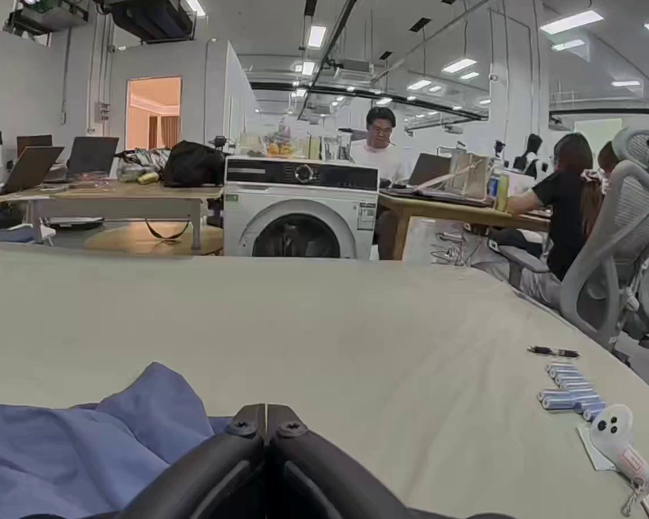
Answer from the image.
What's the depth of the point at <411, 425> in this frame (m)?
0.35
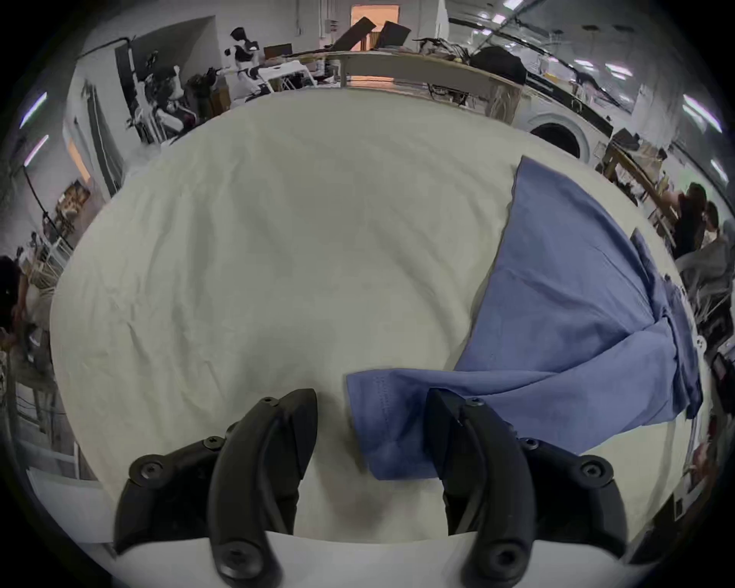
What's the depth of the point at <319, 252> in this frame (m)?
0.15
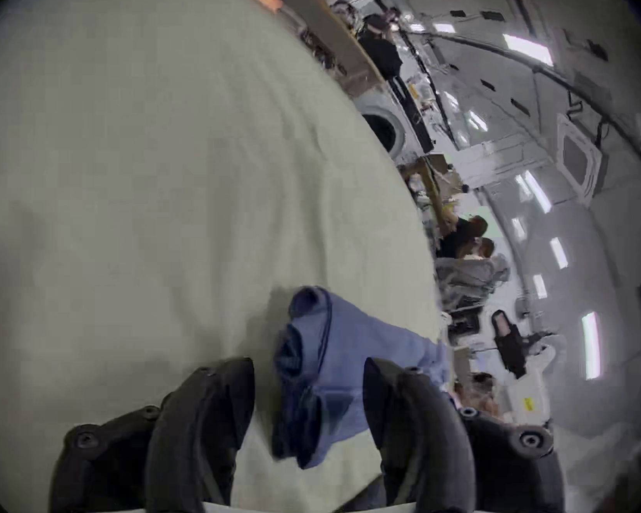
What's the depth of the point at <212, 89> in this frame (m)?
0.13
